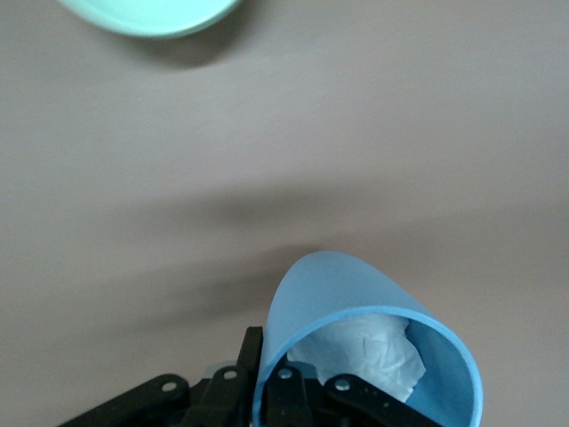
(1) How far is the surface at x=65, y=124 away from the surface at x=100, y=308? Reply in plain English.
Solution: Looks like 14.3 cm.
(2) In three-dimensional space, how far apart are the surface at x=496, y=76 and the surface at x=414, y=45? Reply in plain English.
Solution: It comes to 7.1 cm.
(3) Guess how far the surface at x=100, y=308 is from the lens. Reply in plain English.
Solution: Looks like 27.4 cm.
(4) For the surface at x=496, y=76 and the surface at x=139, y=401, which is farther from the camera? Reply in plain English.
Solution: The surface at x=496, y=76 is deeper.
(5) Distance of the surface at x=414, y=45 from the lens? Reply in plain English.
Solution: It's about 25.6 cm away.
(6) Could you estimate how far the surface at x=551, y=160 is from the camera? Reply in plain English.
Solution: Its depth is about 28.7 cm.
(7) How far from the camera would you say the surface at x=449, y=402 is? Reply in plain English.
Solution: Estimated at 13.8 cm.
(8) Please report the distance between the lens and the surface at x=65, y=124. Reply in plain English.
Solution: It's about 24.3 cm away.
